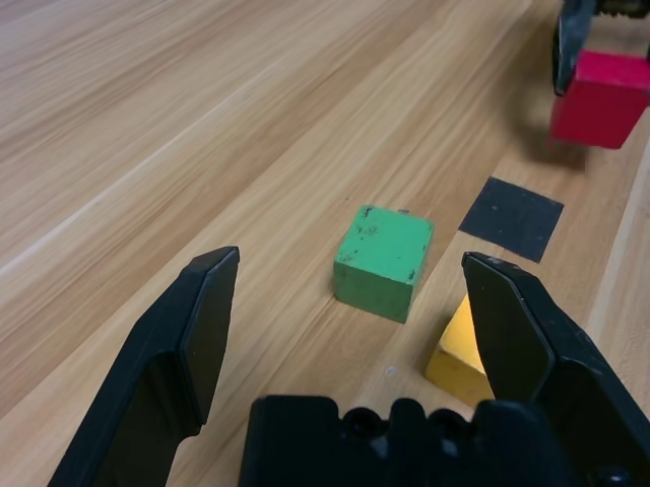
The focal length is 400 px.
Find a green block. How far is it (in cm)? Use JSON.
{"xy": [385, 260], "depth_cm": 19.1}
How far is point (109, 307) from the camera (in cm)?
23.1
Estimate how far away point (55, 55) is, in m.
0.43
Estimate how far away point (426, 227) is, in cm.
20.0
